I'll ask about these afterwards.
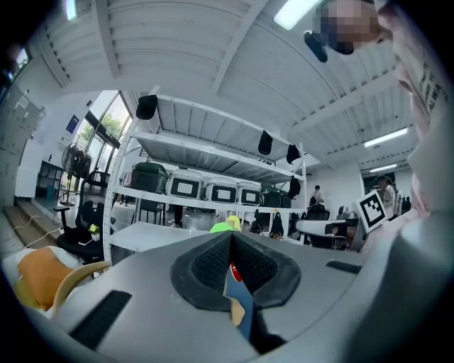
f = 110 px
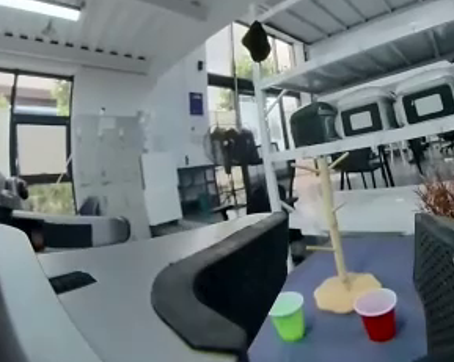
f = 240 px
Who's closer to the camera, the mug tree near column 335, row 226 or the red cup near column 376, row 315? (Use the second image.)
The red cup.
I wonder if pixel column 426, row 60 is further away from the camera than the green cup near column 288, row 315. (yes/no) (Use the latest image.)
Yes.
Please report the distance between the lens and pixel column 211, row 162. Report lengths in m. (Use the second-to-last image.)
1.13m.
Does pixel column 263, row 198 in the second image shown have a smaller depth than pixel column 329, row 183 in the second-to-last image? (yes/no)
Yes.
